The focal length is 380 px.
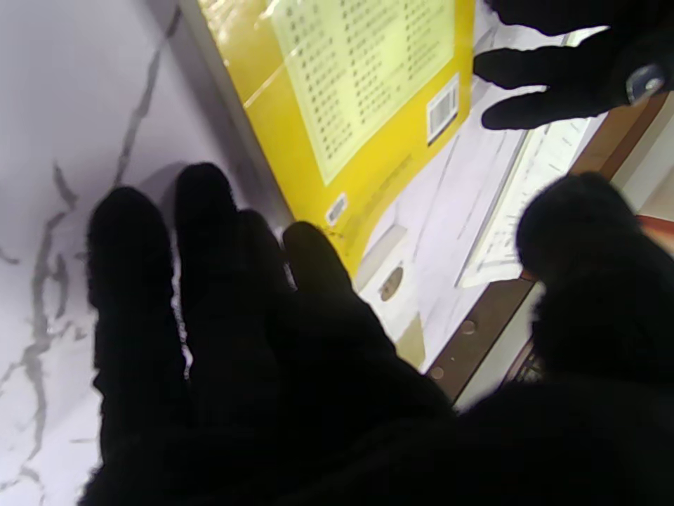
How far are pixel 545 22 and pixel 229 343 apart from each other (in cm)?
23.6

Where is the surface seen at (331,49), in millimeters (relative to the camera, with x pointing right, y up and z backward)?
(-2, 69, -131)

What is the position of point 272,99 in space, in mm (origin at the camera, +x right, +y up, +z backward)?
(-21, 48, -119)

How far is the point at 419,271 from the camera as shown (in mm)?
274

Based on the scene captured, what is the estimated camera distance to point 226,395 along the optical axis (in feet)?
0.230

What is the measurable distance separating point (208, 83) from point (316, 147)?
0.157 ft

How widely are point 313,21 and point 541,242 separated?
0.094m

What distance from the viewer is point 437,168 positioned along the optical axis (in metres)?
0.231

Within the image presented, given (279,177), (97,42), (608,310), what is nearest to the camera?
(608,310)

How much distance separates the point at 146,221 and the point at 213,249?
18mm

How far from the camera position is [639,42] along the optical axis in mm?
174

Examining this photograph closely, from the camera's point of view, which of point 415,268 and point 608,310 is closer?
point 608,310

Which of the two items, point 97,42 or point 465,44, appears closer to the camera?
point 97,42

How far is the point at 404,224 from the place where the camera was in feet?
0.758

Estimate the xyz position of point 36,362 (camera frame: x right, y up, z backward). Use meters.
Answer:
(-0.089, -0.032, -0.102)

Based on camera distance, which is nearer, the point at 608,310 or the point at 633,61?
the point at 608,310

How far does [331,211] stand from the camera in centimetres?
16.8

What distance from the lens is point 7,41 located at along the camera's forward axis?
0.072 meters

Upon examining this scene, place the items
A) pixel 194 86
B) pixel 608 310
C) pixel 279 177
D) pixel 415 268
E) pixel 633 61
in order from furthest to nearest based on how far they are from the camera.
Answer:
1. pixel 415 268
2. pixel 633 61
3. pixel 279 177
4. pixel 194 86
5. pixel 608 310

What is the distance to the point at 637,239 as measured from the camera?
68 mm

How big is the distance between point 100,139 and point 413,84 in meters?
0.135

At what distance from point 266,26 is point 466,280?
0.298 metres

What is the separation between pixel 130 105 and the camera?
9.5cm
